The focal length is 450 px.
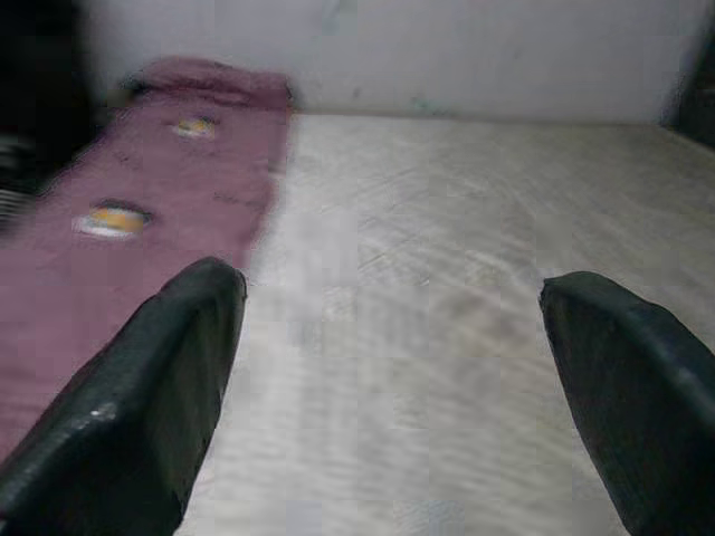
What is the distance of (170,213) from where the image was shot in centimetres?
85.4

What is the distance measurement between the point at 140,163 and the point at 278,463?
2.604 feet

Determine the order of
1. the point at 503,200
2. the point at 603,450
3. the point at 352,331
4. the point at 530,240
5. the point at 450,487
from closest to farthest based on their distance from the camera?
the point at 603,450 → the point at 450,487 → the point at 352,331 → the point at 530,240 → the point at 503,200

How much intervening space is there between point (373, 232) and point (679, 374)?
2.700 feet

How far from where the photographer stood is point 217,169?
3.318 ft

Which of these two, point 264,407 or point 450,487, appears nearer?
point 450,487

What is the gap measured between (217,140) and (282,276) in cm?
55.8

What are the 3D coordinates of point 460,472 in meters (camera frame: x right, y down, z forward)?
(0.110, 0.228, 0.490)

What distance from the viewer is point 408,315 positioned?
69.6 centimetres

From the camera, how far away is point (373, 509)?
1.487ft

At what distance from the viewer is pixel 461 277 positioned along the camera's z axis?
2.561 feet

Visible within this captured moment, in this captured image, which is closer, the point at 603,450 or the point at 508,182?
the point at 603,450

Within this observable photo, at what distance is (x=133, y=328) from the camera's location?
0.068m

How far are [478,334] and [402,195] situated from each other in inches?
17.28

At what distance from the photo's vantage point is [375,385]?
22.92 inches

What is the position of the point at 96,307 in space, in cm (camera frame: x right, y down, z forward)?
(-36.5, 6.4, 63.1)

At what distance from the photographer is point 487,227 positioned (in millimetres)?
926

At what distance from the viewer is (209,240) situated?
78.1 cm

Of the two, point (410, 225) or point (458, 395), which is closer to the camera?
point (458, 395)

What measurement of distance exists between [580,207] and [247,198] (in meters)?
0.734

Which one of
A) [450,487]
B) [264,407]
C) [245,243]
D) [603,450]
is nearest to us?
[603,450]

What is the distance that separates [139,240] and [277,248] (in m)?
0.236

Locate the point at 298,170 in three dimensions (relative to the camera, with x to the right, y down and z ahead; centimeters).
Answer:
(-14.5, -22.2, 110.1)
